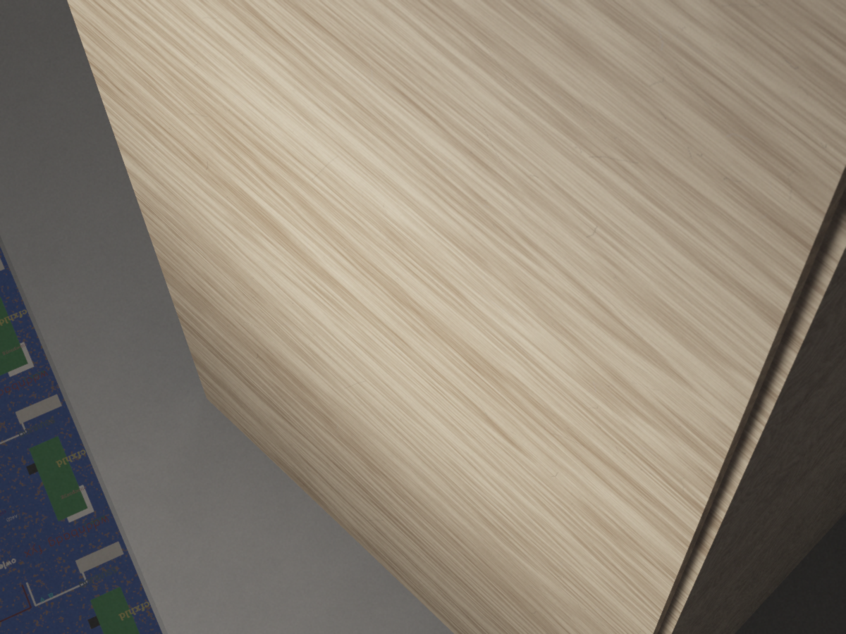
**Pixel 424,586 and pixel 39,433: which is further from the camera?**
pixel 39,433

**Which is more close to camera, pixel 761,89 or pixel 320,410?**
pixel 761,89

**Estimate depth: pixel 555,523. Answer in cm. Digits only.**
47.0

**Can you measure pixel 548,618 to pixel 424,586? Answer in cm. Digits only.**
12.1

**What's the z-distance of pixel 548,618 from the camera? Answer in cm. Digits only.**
55.2

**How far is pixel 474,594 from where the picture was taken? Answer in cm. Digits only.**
60.9

